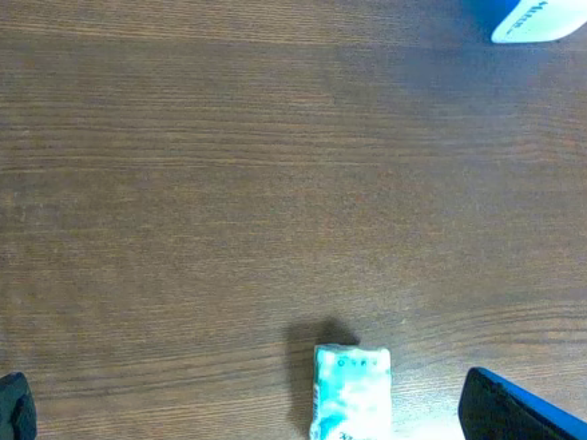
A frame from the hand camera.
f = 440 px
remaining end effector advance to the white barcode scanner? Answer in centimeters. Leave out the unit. 35.0
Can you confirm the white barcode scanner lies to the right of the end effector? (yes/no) Yes
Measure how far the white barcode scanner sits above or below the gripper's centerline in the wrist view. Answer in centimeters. 8.1 up
